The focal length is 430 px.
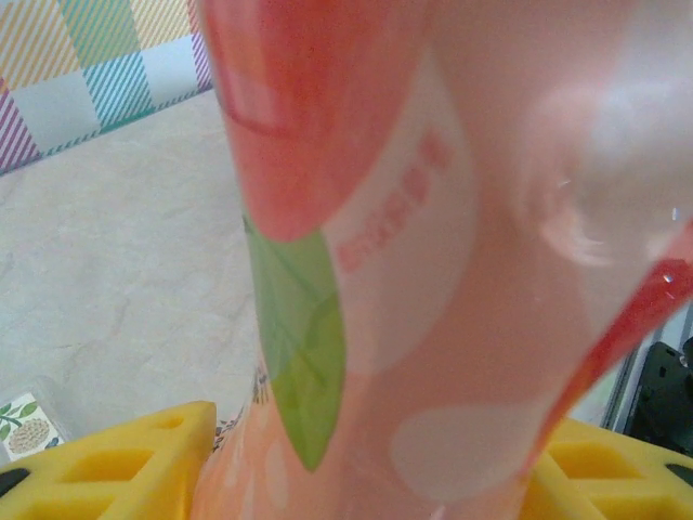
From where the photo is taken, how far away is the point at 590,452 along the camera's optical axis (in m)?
0.070

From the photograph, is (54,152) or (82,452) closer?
(82,452)

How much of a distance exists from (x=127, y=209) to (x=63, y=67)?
0.201 m

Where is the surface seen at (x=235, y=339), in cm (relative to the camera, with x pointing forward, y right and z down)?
(43.0, -10.6, 7.9)

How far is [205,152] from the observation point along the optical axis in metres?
0.601

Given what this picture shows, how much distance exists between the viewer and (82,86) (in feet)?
1.829

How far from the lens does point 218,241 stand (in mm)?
506

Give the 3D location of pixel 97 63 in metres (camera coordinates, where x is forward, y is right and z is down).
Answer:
(0.557, -0.321, -0.262)

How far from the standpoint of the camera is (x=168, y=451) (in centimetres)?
6.8

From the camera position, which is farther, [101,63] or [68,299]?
[101,63]

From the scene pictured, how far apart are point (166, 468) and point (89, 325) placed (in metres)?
0.413

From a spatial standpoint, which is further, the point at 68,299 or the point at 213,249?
the point at 213,249

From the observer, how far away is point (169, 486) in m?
0.068

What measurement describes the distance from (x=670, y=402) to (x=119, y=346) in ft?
1.805

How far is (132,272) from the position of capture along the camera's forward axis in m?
0.460

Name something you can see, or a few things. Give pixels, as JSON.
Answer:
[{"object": "orange-labelled bottle", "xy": [455, 271]}]

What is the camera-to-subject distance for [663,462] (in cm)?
6.3

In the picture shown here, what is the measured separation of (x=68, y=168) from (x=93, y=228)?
11.4 cm
